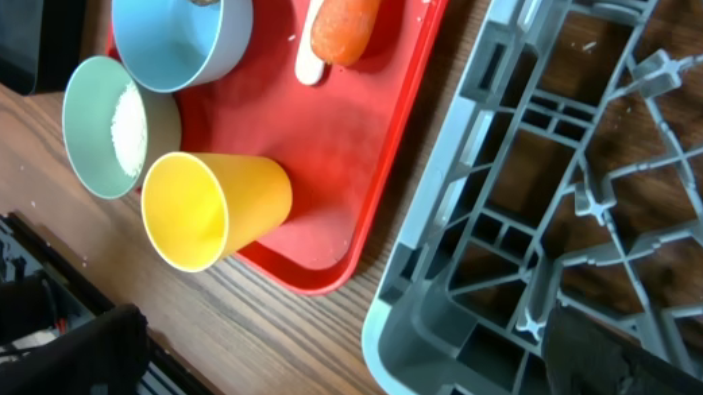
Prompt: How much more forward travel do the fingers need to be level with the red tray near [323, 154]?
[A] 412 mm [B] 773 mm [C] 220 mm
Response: C

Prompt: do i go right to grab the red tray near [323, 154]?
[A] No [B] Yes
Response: A

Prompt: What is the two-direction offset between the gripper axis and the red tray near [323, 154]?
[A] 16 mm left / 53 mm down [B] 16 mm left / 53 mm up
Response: A

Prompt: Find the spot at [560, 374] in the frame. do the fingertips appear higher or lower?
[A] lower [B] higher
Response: B

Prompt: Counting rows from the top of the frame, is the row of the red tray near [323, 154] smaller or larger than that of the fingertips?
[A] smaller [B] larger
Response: A

